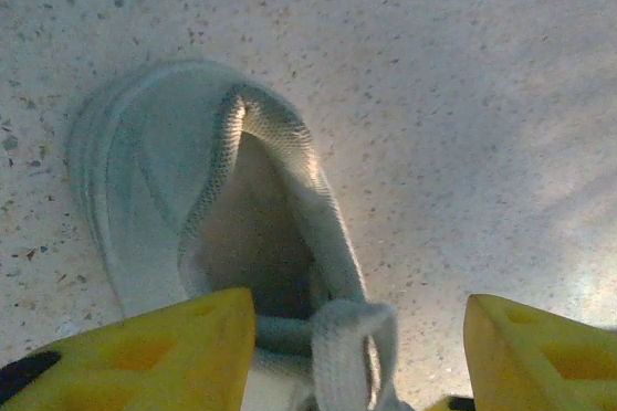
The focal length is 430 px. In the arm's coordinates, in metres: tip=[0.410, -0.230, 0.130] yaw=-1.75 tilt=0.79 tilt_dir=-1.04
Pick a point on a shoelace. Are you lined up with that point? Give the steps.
Shoelace: at (345, 324)
Going straight down, the gripper lands at: (200, 238)
Error right in the picture ≈ 0.010 m
Error up in the picture ≈ -0.010 m
Picture right, in the arm's axes = (cos(yaw), sin(yaw)) = (cos(-1.75), sin(-1.75)) = (-0.178, -0.984)
Picture up, in the arm's axes = (-sin(yaw), cos(yaw)) = (0.984, -0.178)
Move = error right · picture right + error up · picture up = 0.010 · (-0.178, -0.984) + (-0.010) · (0.984, -0.178) = (-0.012, -0.008) m
New position = tip + move = (0.410, -0.230) + (-0.012, -0.008) = (0.398, -0.238) m
Length of the move = √((-0.012)² + (-0.008)²) = 0.014 m
Lined up (within 0.02 m)? 0.014 < 0.02, so yes
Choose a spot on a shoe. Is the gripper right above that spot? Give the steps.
Shoe: at (200, 185)
Going straight down, the gripper lands at: (200, 238)
Error right in the picture ≈ -0.025 m
Error up in the picture ≈ 0.028 m
Picture right, in the arm's axes = (cos(yaw), sin(yaw)) = (cos(-1.75), sin(-1.75)) = (-0.178, -0.984)
Picture up, in the arm's axes = (-sin(yaw), cos(yaw)) = (0.984, -0.178)
Move = error right · picture right + error up · picture up = -0.025 · (-0.178, -0.984) + 0.028 · (0.984, -0.178) = (0.032, 0.020) m
New position = tip + move = (0.410, -0.230) + (0.032, 0.020) = (0.442, -0.210) m
Length of the move = √(0.032² + 0.020²) = 0.038 m
Lined up (within 0.02 m)? 0.038 ≥ 0.02, so no
